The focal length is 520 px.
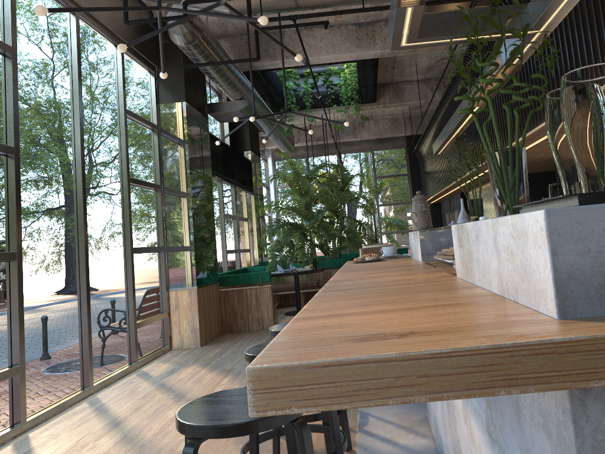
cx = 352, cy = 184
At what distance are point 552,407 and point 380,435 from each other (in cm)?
224

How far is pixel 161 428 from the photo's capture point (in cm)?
370

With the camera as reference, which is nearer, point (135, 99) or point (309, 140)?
point (135, 99)

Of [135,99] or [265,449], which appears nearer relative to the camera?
[265,449]

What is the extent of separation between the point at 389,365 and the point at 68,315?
495cm

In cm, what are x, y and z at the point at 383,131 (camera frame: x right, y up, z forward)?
(84, 148, 1451)

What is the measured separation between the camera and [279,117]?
11.4m

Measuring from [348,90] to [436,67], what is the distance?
183 cm

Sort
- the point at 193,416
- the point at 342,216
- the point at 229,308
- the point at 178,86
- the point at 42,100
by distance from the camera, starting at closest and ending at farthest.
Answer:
the point at 193,416, the point at 42,100, the point at 178,86, the point at 229,308, the point at 342,216

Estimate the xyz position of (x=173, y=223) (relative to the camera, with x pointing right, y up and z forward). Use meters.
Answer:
(-2.39, -0.52, 6.99)

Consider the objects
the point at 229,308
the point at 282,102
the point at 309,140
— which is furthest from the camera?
the point at 309,140

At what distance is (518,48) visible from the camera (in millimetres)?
2655

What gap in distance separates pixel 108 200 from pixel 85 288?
1.08 m

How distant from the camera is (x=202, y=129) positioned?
7808 millimetres

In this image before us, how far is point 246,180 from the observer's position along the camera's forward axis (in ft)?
36.3

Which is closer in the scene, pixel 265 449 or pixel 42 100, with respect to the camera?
pixel 265 449

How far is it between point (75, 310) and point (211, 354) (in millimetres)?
1857

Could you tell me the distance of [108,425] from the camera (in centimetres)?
388

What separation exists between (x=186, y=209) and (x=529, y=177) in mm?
5502

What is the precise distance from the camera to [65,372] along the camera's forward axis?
4.58 m

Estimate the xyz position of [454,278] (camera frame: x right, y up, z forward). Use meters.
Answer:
(0.29, -0.26, 1.49)

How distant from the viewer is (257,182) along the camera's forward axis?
11571 mm

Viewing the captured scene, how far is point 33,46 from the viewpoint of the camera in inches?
180
